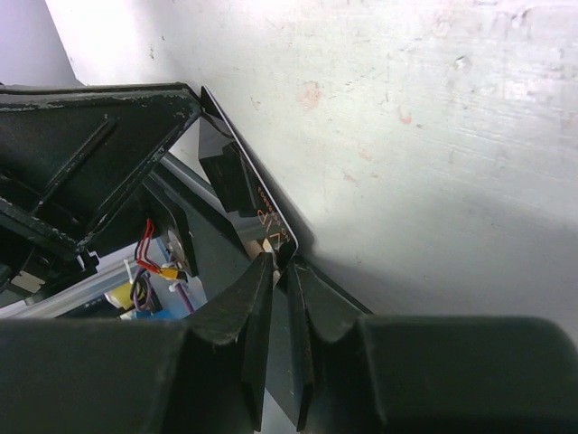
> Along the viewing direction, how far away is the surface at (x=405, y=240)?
about 9.4 cm
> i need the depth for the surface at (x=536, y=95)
about 5.7 cm
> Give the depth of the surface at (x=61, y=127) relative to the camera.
about 14.3 cm
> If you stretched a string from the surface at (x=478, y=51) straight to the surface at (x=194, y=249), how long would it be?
about 26.3 cm
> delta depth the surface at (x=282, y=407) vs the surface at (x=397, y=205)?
about 16.2 cm
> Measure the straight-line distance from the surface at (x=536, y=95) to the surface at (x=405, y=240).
about 4.6 cm
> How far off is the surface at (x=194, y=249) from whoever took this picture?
about 29.3 cm
